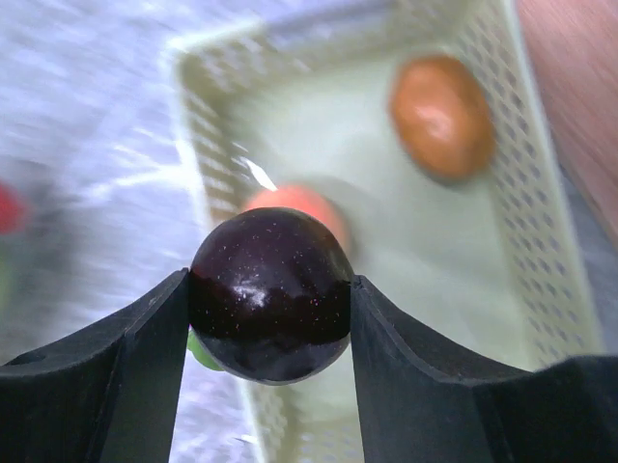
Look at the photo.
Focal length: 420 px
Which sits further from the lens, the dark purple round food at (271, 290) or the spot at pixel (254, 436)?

Looks like the spot at pixel (254, 436).

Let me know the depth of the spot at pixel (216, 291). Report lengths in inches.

5.0 inches, roughly.

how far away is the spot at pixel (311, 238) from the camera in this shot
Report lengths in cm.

Close to 13.5 centimetres.

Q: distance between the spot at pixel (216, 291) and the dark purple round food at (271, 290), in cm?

Just about 1.8 centimetres.

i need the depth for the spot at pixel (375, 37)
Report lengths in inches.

11.6 inches from the camera.

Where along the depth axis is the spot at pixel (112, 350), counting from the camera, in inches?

Maybe 3.1 inches.

